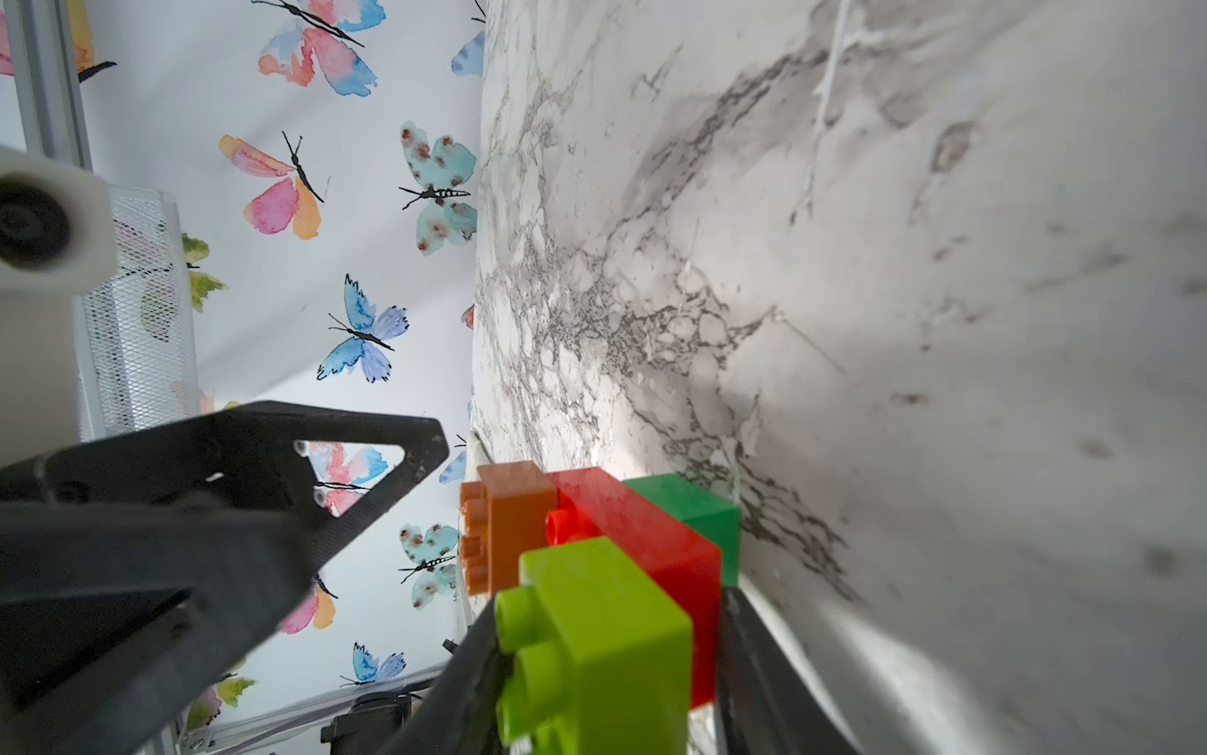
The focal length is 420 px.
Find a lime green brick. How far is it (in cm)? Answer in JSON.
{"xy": [597, 635], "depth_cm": 6.2}
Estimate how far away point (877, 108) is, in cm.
7.7
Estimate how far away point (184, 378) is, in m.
0.543
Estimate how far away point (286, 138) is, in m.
0.521
